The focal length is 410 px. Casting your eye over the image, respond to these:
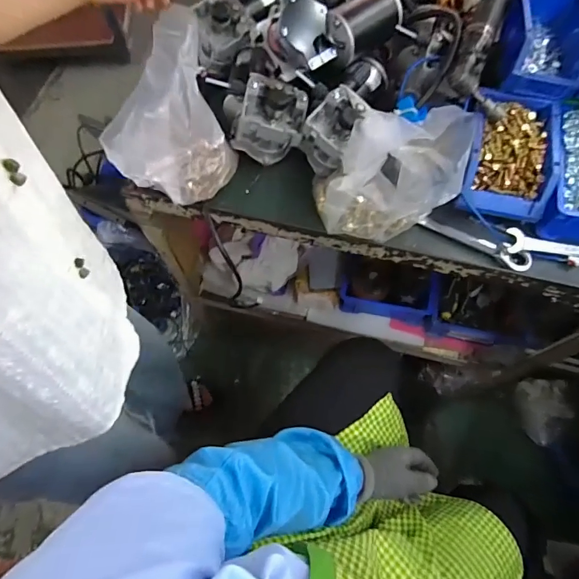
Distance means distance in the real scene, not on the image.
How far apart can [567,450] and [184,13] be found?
1.305 m

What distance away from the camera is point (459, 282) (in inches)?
36.09

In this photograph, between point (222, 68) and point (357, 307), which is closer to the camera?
point (222, 68)

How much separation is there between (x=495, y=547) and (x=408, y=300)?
47.6cm

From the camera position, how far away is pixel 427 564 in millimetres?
534

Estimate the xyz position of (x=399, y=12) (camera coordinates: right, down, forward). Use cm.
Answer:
(16.6, -41.8, 61.7)

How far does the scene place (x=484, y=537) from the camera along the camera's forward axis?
0.588 metres

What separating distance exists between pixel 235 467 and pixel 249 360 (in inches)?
33.23

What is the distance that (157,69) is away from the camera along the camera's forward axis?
46.5 centimetres

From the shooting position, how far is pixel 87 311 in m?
0.382

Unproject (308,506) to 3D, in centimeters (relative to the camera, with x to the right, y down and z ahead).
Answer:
(2.1, 24.5, 45.5)

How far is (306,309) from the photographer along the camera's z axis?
97.4 cm

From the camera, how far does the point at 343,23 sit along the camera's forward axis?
57.6cm

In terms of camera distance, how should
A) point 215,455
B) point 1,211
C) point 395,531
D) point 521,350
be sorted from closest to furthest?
point 1,211 < point 215,455 < point 395,531 < point 521,350

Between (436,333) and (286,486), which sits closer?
(286,486)

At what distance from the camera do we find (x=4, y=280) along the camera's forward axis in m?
0.288

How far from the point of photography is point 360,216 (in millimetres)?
583

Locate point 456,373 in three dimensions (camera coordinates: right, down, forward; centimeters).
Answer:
(48.2, 24.3, 116.8)

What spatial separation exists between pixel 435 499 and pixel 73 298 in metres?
0.637

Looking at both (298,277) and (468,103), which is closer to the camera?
(468,103)

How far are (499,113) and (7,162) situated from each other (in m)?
0.589

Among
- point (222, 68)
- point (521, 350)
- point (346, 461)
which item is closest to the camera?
point (346, 461)

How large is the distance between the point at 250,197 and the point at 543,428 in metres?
1.068
